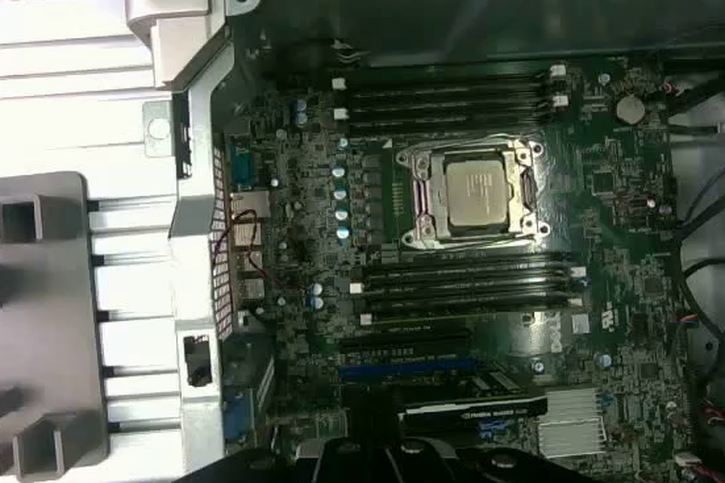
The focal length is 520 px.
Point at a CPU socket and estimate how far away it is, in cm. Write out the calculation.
Position in the image: (475, 192)
Edge pixels: (413, 197), (535, 189)
Span in pixels = sqrt((535 - 413)^2 + (197 - 189)^2) = 122 px
Physical span: about 8.4 cm
Depth = focal length * physical span / span in pixels = 520 * 8.4 / 122 = 35.8 cm
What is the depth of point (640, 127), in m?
0.363
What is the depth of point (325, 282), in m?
0.355
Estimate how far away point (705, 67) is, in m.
0.371
